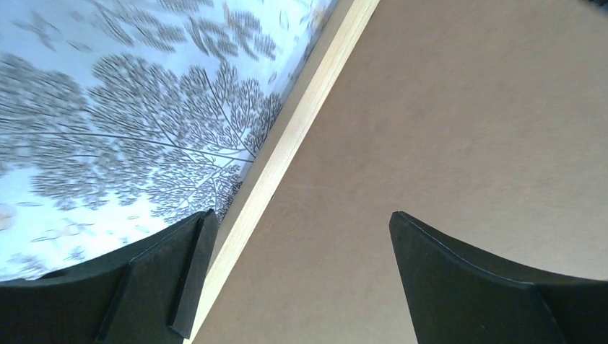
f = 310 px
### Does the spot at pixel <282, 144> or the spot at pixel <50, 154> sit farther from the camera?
The spot at pixel <282, 144>.

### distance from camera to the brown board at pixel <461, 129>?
7.4 inches.

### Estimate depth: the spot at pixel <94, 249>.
6.9 inches.

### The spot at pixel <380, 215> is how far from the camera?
7.9 inches.

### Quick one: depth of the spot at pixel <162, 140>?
6.6 inches.

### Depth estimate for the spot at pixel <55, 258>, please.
6.5 inches.

